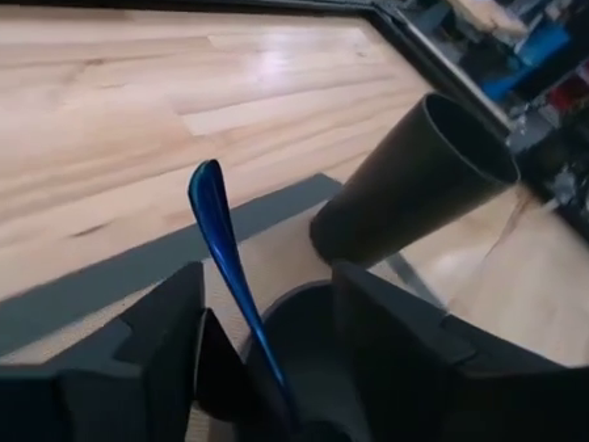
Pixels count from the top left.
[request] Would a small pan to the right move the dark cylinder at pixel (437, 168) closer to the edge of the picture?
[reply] No.
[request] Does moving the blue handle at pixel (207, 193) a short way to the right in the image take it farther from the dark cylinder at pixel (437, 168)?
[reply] No.
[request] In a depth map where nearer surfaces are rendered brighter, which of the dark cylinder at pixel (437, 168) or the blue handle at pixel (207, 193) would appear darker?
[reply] The dark cylinder.
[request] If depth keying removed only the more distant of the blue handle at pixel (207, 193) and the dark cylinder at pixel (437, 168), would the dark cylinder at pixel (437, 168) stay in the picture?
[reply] No.
